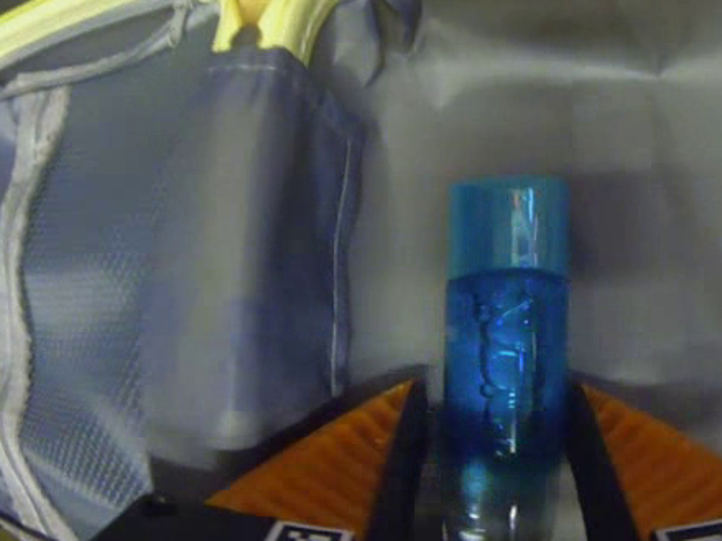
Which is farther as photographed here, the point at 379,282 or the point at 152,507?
the point at 379,282

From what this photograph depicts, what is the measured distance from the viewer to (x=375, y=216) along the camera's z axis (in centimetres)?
19.2

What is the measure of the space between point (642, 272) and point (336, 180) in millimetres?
112

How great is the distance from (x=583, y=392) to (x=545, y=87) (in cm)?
13.4

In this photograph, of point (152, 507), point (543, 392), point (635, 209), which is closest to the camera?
point (152, 507)

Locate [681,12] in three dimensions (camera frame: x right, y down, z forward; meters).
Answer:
(0.121, -0.111, 0.152)

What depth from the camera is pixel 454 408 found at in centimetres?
13.9

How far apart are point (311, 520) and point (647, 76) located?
0.679 feet

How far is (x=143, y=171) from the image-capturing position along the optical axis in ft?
0.69

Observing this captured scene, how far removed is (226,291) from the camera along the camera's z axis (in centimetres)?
13.4

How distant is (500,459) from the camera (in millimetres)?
129

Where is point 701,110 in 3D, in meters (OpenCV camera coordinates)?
(0.132, -0.068, 0.165)

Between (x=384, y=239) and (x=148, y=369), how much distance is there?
0.320 ft

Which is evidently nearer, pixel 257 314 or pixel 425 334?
pixel 257 314

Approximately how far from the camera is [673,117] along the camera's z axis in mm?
168

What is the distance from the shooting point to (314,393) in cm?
15.4

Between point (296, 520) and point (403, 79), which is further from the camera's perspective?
point (403, 79)

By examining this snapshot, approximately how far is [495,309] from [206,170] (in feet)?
0.29

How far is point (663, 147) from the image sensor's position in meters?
0.17

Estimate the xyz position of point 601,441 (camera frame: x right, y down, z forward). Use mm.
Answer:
(54, 49, 112)

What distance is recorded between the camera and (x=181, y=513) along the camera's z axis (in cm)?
8.5

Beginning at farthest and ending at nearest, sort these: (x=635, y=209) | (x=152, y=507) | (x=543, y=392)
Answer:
(x=635, y=209), (x=543, y=392), (x=152, y=507)

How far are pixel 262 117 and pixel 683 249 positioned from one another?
147 mm
